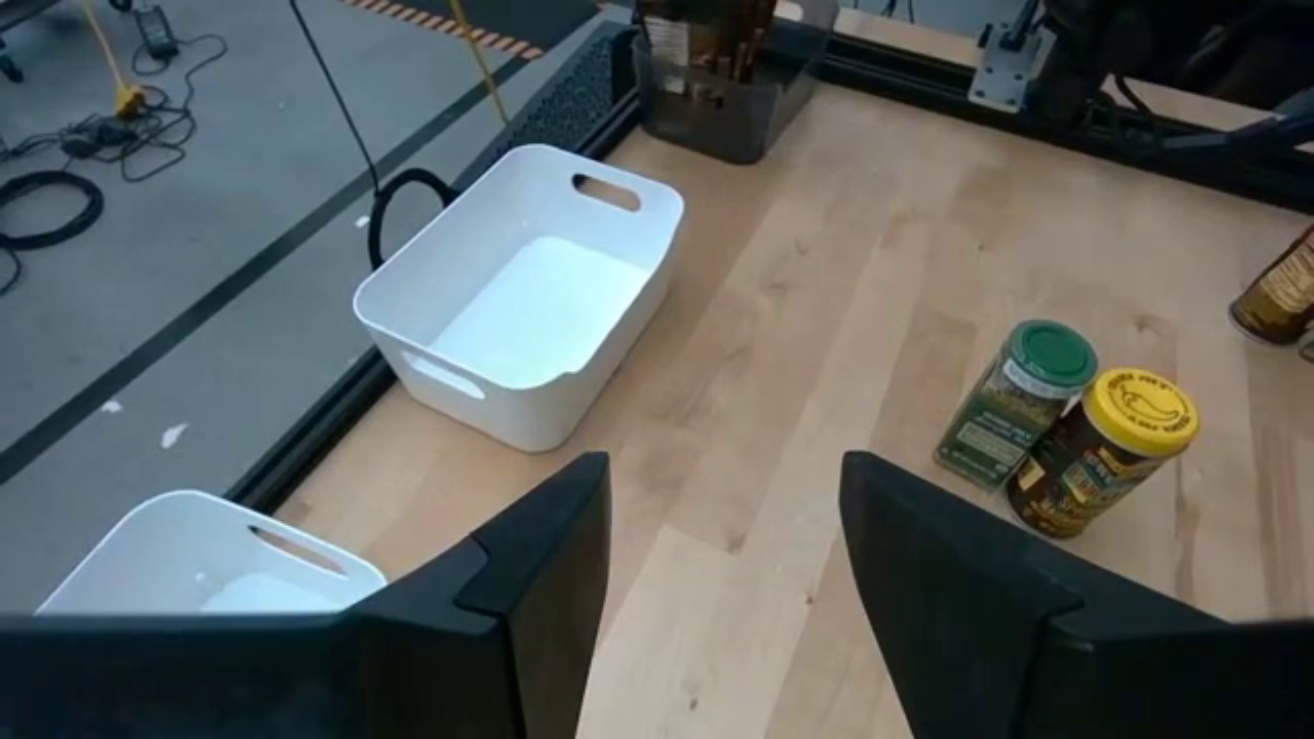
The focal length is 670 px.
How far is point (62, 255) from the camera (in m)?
1.695
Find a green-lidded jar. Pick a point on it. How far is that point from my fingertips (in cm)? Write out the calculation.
Where the fingertips would meet: pixel (723, 492), depth ≈ 11.0 cm
Green-lidded jar: pixel (1041, 368), depth ≈ 33.9 cm
Forward = object depth - fingertip depth = 33.9 - 11.0 = 22.9 cm
Right of the fingertips ≈ 18.5 cm
Down from the fingertips ≈ -2.3 cm
Straight-line distance = √(forward² + right² + down²) = √(22.9² + 18.5² + (-2.3)²) = 29.5 cm
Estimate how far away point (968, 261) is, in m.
0.545
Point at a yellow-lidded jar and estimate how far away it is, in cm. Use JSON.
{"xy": [1130, 428], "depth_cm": 31.7}
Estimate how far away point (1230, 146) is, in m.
0.595
